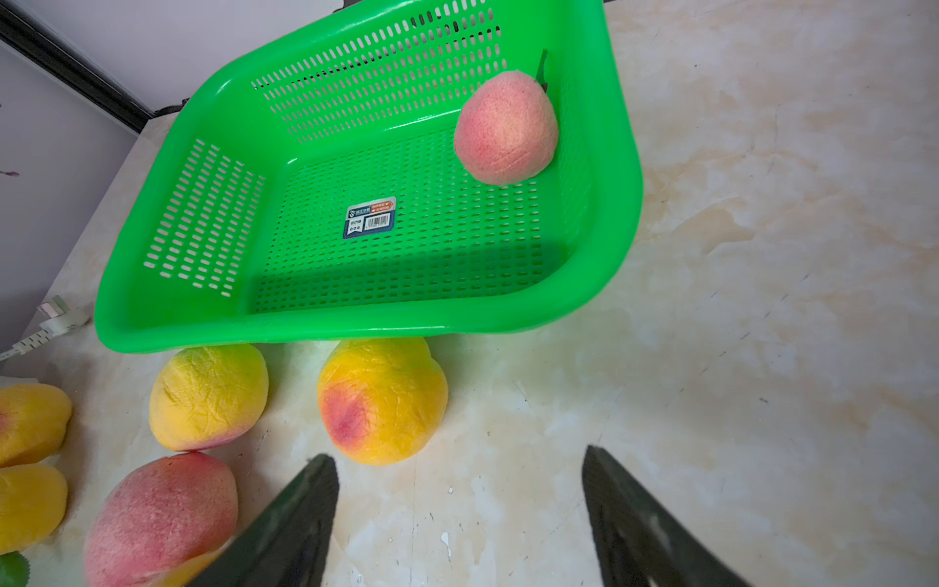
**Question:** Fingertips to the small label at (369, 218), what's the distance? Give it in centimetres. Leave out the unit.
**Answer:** 26.3

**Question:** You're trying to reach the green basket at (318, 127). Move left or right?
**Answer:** left

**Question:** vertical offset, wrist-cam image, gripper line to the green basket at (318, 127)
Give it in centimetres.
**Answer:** up by 7.1

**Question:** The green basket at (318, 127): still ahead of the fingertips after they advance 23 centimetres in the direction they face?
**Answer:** yes

